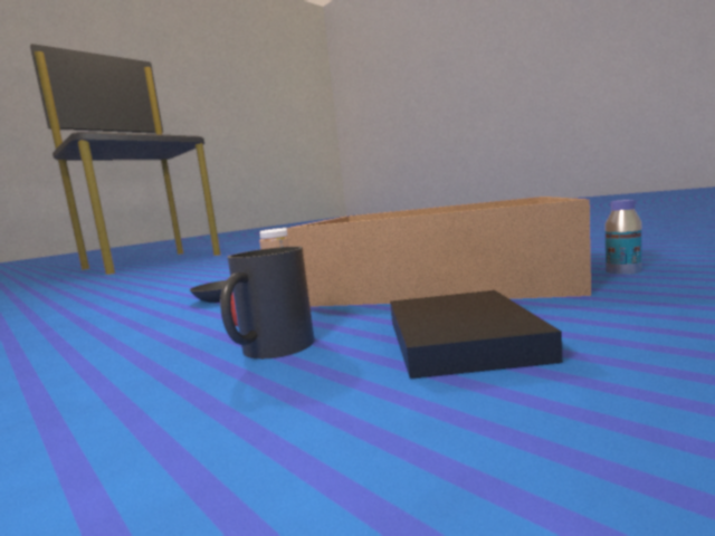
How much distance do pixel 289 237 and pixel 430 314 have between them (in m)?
0.275

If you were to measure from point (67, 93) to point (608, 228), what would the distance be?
1882 mm

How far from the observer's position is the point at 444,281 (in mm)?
551

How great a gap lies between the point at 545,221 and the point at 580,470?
36.1cm

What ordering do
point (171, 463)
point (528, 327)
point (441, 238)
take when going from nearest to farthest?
1. point (171, 463)
2. point (528, 327)
3. point (441, 238)

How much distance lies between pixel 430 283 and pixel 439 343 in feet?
0.781

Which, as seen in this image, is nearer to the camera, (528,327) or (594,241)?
(528,327)

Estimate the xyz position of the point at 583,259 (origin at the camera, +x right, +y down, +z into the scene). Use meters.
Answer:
(0.280, -0.010, 0.502)

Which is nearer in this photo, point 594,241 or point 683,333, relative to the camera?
point 683,333

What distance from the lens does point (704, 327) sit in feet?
1.210

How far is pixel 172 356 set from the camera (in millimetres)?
448

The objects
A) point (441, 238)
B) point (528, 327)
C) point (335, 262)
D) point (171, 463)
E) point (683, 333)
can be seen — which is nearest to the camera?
point (171, 463)

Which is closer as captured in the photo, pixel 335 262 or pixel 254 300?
pixel 254 300

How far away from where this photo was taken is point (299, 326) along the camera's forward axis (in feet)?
1.373

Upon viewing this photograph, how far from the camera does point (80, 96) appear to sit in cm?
159.6

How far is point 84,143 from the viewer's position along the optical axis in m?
1.281

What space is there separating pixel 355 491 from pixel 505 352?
0.174 metres

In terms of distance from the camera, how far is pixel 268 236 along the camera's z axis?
86.6cm

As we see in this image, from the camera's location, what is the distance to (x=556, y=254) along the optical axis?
508mm

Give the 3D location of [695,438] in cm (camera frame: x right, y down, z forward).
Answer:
(18.4, 9.3, 22.0)

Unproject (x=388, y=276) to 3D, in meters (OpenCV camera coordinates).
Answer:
(0.043, 0.012, 0.570)

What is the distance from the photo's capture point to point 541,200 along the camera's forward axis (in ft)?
2.408

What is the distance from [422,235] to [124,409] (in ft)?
1.271
